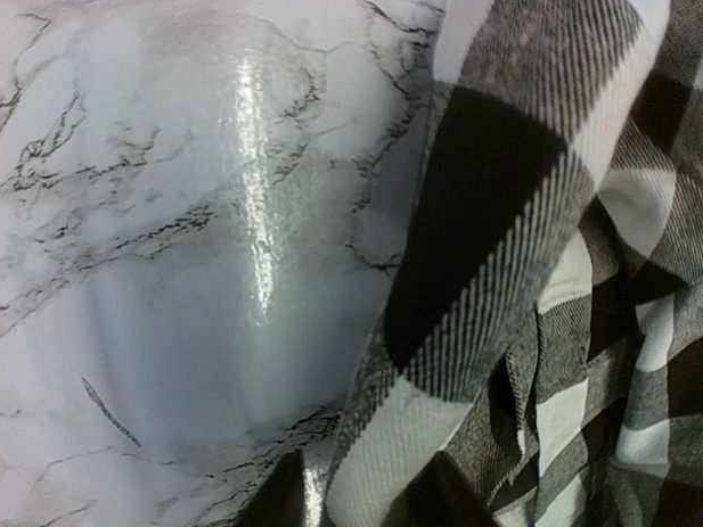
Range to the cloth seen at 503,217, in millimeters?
55 mm
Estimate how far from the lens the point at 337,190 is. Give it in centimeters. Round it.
12 cm
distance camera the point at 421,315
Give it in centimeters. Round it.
6 cm
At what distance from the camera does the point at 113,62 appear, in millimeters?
95 mm
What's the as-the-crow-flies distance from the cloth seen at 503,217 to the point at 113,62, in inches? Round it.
5 in
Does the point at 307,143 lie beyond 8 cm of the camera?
yes
